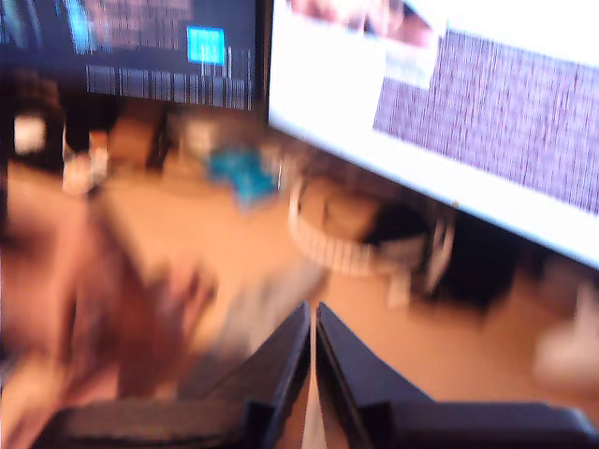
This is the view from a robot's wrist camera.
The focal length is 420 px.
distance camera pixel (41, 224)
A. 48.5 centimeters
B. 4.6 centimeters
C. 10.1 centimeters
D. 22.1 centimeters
D
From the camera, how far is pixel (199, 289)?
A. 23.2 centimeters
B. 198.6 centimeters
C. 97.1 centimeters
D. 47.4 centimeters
D
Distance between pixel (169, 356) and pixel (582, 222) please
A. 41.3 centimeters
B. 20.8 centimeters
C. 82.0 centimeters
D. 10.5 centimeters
A
